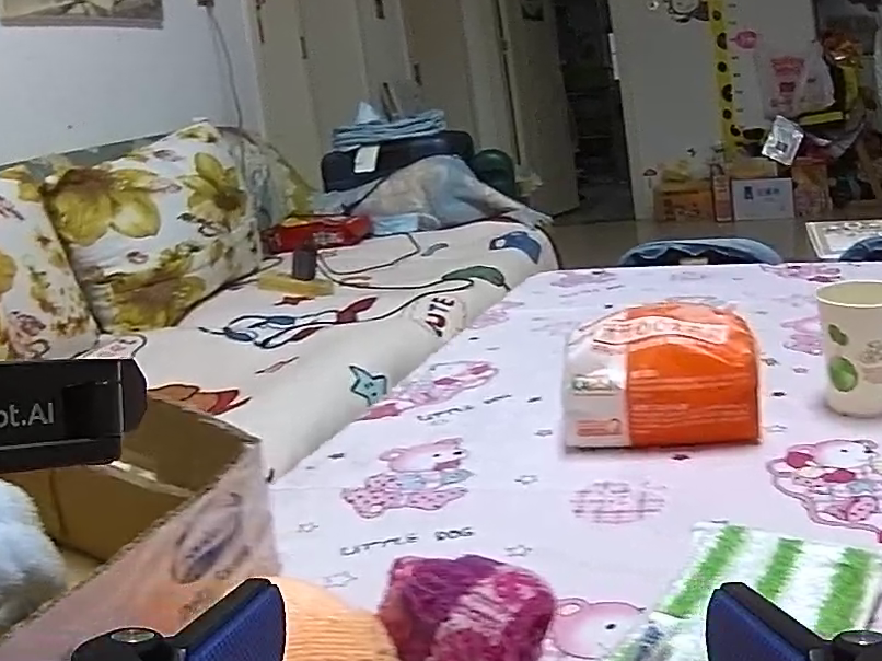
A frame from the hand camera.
Operator: If you number the objects in this photo along a horizontal line so that the orange tissue pack gets a smaller number than the paper cup, do you start counting from the right or left? Return JSON.
Robot: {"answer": "left"}
Operator: To tow the green-and-white striped cloth near (831, 586) further from the centre of the photo, which side of it should the rope be tied to, left or right? Return JSON.
Robot: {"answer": "right"}
Operator: If the picture were rotated 90 degrees to the right, would the magenta knit hat sit below or above the paper cup? Return JSON.
Robot: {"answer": "above"}
Operator: Pulling the orange tissue pack toward the side edge of the photo it's closest to: left or right? Return JSON.
Robot: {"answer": "right"}
Operator: If y increases upward from the bottom of the image, is the y of the magenta knit hat minus the y of the paper cup negative or positive? Return JSON.
Robot: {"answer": "negative"}
Operator: If a horizontal line swept up the image from its bottom edge, which would it touch first, the orange tissue pack or the magenta knit hat? Return JSON.
Robot: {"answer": "the magenta knit hat"}
